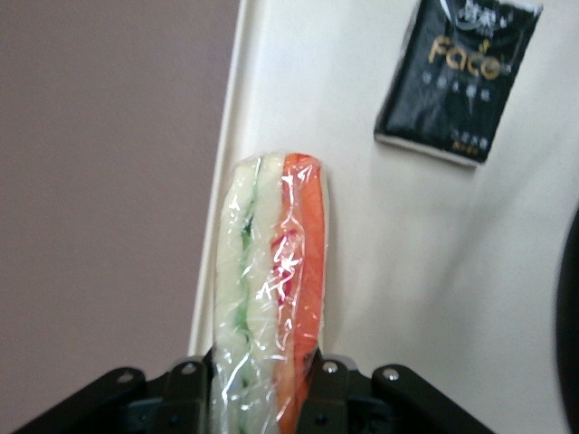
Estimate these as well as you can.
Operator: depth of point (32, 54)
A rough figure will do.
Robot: It's 20 centimeters away.
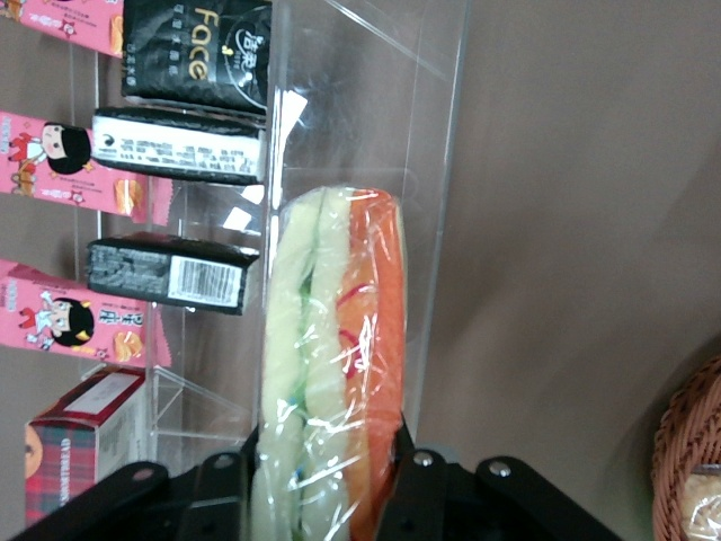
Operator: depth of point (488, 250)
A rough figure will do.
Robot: It's 34 centimeters away.
